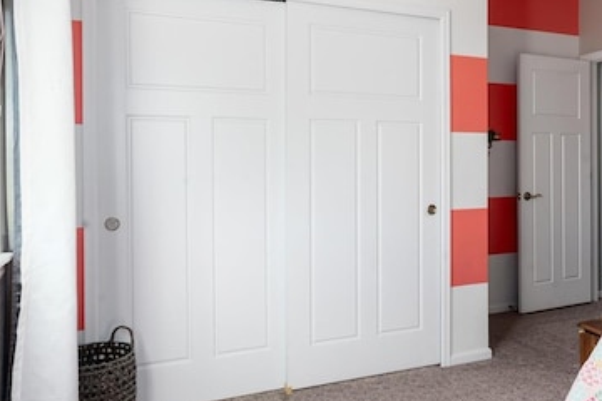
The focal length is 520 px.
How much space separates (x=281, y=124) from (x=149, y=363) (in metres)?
1.27

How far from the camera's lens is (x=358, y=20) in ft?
8.84

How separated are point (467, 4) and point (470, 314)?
5.93ft

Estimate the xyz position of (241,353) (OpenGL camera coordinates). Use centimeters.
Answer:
(-27, -75, -269)

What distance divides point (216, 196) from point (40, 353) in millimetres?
1028

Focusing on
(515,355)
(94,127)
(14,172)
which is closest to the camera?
(14,172)

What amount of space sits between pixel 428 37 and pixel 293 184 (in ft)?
3.72

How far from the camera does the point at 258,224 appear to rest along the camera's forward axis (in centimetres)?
268

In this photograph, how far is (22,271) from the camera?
179 centimetres

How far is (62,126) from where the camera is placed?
1834 mm

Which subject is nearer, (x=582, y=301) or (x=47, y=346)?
(x=47, y=346)

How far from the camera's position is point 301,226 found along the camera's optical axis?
270cm

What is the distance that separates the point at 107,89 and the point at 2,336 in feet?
3.67

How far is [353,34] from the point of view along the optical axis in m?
2.70

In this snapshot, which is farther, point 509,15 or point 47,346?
point 509,15

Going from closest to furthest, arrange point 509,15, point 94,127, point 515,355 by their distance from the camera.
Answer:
point 94,127, point 515,355, point 509,15

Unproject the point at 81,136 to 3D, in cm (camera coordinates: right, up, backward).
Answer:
(-93, 29, -240)

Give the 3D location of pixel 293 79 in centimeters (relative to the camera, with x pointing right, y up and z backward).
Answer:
(-3, 62, -263)

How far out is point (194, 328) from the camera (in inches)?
103

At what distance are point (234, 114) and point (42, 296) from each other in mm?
1171

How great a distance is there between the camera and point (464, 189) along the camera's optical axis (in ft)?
9.49

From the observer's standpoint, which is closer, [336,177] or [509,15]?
[336,177]

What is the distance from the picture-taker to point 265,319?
2721 mm
